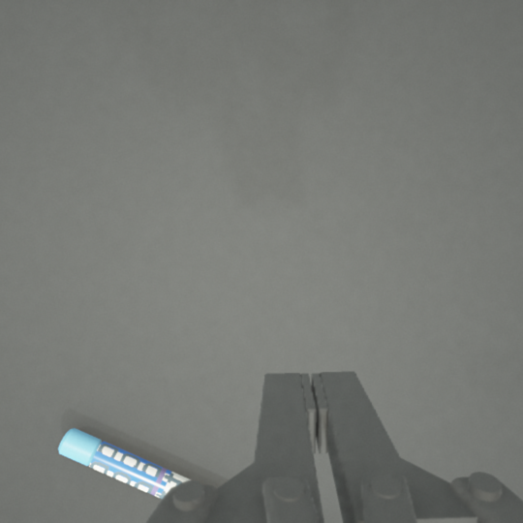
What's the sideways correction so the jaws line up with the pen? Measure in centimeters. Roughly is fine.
left: 6 cm
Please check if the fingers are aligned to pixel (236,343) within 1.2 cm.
no
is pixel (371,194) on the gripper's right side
yes
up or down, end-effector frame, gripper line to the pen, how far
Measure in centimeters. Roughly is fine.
down: 5 cm
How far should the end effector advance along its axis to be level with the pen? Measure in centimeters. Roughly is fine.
about 4 cm
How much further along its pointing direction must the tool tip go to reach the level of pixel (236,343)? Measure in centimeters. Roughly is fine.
about 5 cm
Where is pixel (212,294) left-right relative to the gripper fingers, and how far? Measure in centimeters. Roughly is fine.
left: 3 cm
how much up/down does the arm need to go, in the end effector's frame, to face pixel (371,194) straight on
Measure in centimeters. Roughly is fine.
up: 4 cm
